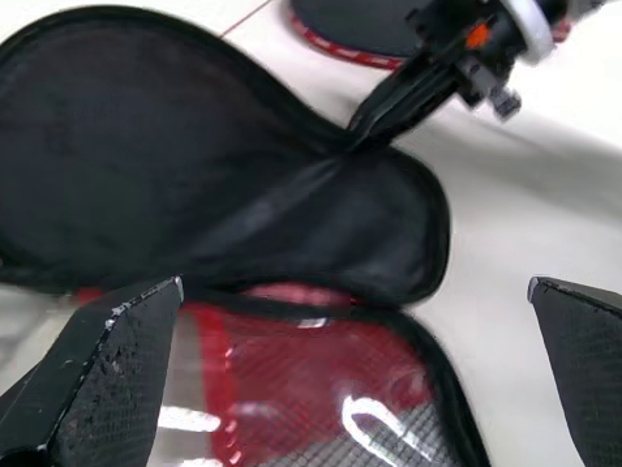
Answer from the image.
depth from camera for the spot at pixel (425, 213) 29.8 centimeters
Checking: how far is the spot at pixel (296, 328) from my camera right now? 24.7 centimeters
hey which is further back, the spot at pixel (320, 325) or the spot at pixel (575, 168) The spot at pixel (575, 168)
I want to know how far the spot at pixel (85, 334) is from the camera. 7.0 centimeters
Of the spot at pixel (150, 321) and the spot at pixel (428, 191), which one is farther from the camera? The spot at pixel (428, 191)
